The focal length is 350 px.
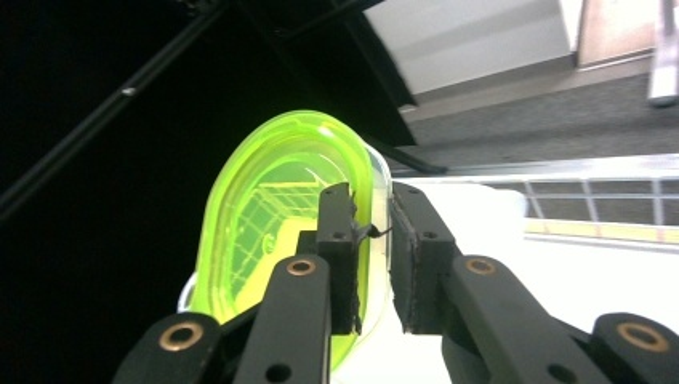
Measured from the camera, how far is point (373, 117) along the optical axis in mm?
1508

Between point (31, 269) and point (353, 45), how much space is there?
46.30 inches

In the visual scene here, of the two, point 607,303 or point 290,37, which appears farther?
point 290,37

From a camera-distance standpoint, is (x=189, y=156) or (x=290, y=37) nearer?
(x=189, y=156)

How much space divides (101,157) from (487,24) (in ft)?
4.980

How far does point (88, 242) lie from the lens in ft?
3.164

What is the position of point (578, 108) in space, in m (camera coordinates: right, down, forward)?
(0.926, -0.323, 1.333)

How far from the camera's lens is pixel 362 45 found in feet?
4.183

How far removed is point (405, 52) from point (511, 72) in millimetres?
509

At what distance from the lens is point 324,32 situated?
123.2 centimetres

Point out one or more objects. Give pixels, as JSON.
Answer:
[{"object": "lid", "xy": [273, 232]}]

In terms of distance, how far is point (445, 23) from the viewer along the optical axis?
5.046 ft

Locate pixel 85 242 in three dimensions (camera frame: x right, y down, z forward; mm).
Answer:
(-703, 141, 959)

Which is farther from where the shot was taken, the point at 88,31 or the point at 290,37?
the point at 290,37

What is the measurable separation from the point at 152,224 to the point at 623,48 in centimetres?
184.1

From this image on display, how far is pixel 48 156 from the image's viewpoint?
2.931ft

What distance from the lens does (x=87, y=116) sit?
0.959m

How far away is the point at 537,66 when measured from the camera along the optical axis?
1.514 metres
